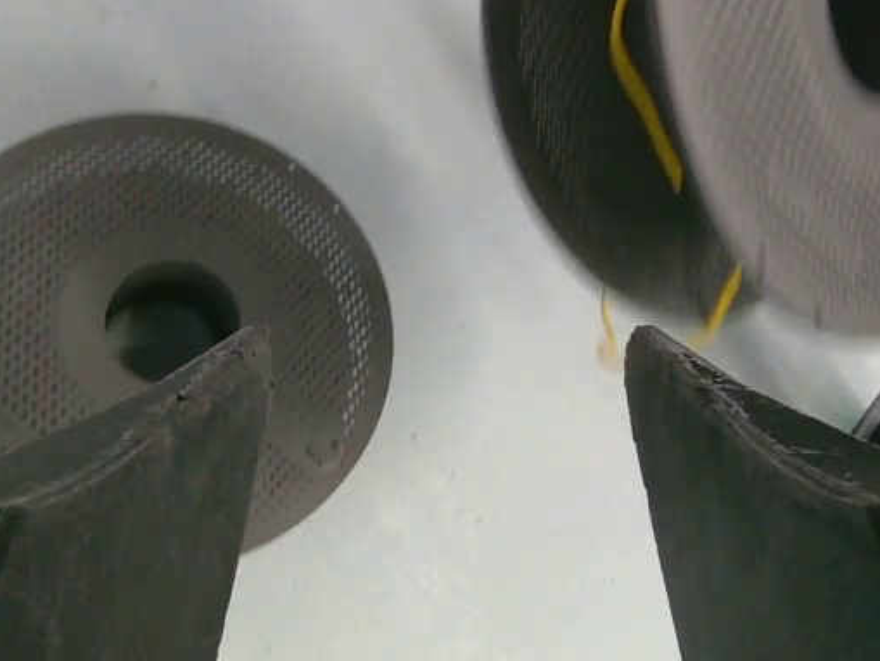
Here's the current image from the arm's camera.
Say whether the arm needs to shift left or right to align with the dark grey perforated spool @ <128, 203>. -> left
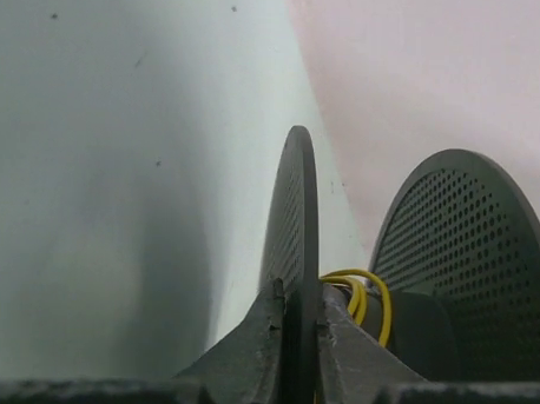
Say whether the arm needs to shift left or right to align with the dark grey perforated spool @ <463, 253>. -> right
